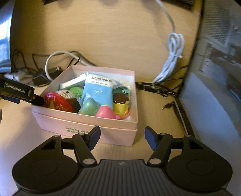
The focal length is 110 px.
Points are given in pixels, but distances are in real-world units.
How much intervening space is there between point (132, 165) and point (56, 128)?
0.19m

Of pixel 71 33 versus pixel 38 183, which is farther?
pixel 71 33

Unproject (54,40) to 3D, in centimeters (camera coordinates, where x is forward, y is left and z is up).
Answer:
(31.0, 24.1, 23.7)

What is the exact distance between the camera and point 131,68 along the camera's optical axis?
0.35 metres

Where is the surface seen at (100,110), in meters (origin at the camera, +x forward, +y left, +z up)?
(0.189, 0.035, -0.008)

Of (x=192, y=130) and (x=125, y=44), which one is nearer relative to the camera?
(x=192, y=130)

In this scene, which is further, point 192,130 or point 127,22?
point 127,22

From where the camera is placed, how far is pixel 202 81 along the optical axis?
20.0cm

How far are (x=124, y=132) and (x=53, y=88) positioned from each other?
192 millimetres

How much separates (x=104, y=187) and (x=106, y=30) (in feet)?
1.19

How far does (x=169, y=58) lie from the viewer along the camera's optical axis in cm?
29.1

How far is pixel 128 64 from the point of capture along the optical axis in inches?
13.68

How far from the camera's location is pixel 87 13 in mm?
255

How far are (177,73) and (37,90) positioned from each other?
46.6cm

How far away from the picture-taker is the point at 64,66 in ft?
1.23

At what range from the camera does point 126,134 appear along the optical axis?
7.36 inches

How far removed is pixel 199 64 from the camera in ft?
0.76

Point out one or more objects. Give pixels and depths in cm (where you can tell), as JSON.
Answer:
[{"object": "bundled white cable", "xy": [171, 60]}, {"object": "teal toy", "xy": [89, 106], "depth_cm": 19.2}, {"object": "red foil-like toy", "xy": [57, 102], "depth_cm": 18.3}, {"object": "pink rounded toy", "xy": [105, 112], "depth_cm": 18.6}, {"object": "brown lid", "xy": [120, 101], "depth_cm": 23.5}, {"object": "light blue printed packet", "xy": [97, 92], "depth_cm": 22.1}]
